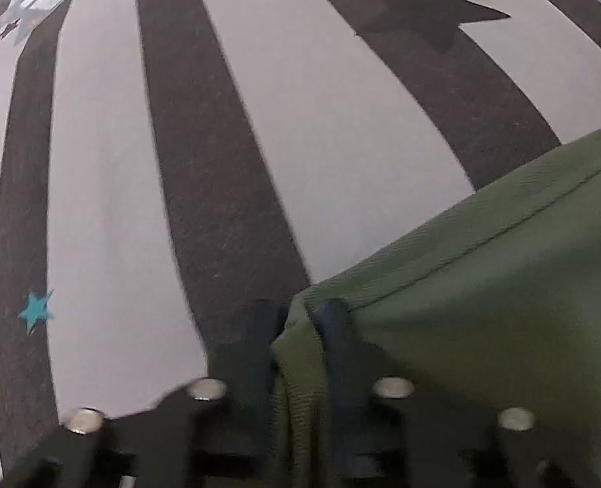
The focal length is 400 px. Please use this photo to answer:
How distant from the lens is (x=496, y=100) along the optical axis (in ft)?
0.44

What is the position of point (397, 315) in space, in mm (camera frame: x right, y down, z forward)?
(27, 20, 109)

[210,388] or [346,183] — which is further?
[346,183]

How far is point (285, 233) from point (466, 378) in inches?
2.78

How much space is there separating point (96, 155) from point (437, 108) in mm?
145

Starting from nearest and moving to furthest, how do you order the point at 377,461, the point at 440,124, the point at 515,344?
1. the point at 377,461
2. the point at 515,344
3. the point at 440,124

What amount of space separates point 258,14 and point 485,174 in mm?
138

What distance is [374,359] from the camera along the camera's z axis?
0.09 meters

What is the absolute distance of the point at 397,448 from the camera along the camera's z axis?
0.227 ft

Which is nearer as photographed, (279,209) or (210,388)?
(210,388)

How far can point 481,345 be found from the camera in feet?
0.33

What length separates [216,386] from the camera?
0.08m

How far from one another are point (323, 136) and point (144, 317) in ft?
0.29

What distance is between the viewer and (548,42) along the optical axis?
5.65 inches

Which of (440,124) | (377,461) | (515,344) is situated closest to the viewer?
(377,461)

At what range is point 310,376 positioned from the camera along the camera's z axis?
97 mm

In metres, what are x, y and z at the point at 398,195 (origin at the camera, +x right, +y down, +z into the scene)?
(0.032, -0.015, 0.127)

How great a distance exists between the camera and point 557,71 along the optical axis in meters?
0.14

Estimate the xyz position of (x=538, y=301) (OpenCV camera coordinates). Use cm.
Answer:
(6.9, 1.8, 10.2)

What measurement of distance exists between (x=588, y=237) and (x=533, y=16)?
124 millimetres

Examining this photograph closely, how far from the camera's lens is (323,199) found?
0.13m
